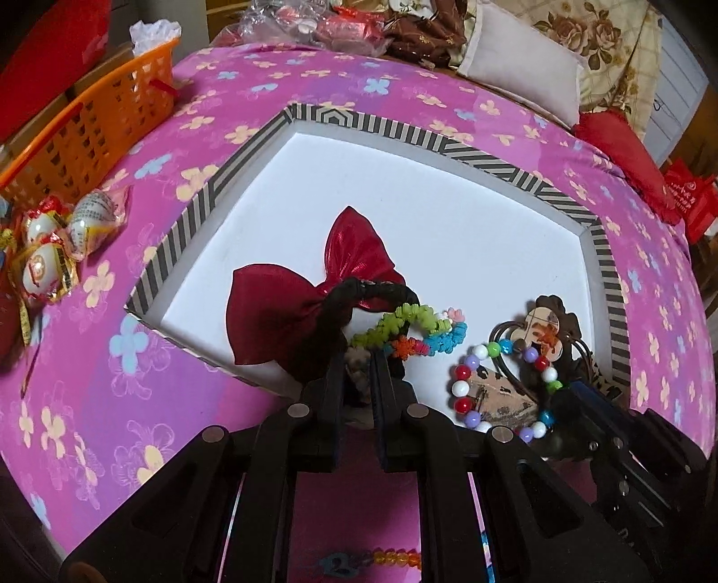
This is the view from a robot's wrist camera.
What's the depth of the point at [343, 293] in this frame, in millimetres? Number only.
134
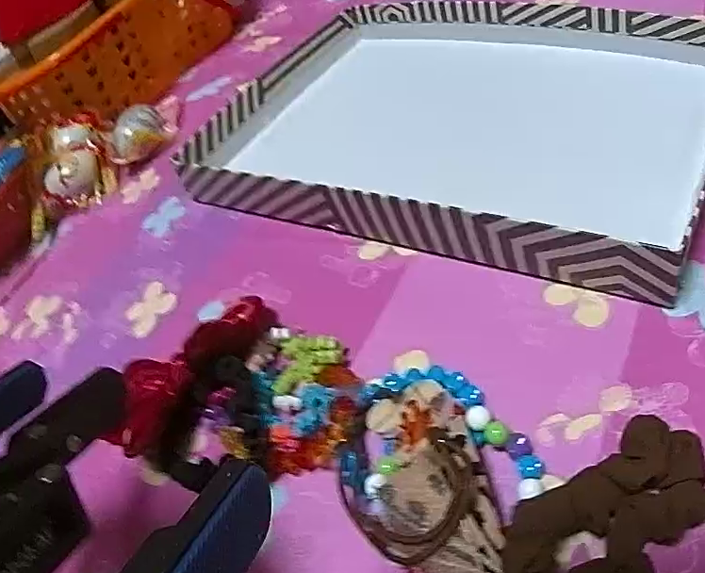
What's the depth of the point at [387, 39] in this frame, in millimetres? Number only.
481
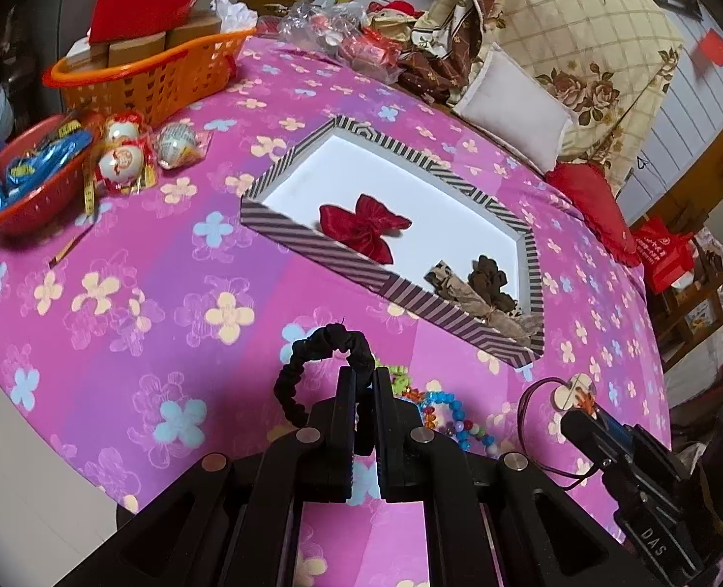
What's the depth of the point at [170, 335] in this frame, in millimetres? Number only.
191
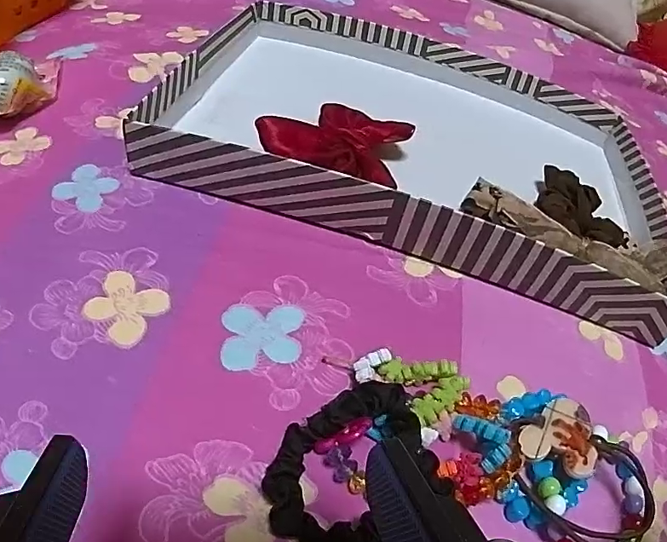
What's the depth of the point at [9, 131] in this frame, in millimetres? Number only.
294
